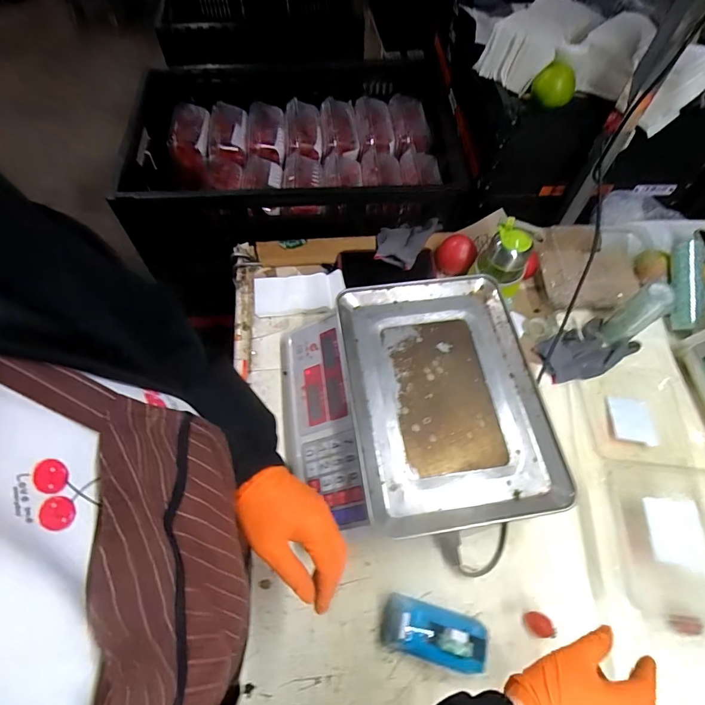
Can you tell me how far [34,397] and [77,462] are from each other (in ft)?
0.129

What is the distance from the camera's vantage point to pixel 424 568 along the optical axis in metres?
0.525

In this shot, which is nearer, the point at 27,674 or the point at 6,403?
the point at 27,674

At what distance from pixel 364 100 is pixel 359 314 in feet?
1.889

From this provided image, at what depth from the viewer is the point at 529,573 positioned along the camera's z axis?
0.532m

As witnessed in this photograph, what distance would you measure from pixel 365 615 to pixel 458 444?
238 millimetres

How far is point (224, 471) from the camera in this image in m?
0.311

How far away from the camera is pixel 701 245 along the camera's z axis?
66.6 centimetres

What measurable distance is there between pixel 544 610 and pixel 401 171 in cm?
75.2

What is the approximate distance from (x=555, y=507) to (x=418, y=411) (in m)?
0.184

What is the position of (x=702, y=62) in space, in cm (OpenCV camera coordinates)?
(45.5, -37.6, 53.5)

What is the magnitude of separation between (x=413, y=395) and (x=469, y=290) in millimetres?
189

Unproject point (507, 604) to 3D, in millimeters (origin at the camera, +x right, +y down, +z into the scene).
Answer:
(192, 312, 511)

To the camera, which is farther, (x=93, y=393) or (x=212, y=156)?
(x=212, y=156)

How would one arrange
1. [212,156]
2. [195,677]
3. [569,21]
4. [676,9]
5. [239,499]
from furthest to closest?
1. [212,156]
2. [569,21]
3. [676,9]
4. [239,499]
5. [195,677]

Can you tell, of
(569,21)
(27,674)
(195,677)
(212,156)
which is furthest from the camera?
(212,156)

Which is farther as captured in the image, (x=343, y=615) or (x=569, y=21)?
(x=569, y=21)

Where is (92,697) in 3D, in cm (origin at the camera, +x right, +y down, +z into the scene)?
(-11.0, 14.6, 17.5)

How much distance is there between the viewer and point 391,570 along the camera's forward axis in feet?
1.728

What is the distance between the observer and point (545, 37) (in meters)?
0.605

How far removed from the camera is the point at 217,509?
28.9 centimetres

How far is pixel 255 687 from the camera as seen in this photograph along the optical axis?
0.467 meters

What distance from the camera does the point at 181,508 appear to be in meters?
0.258
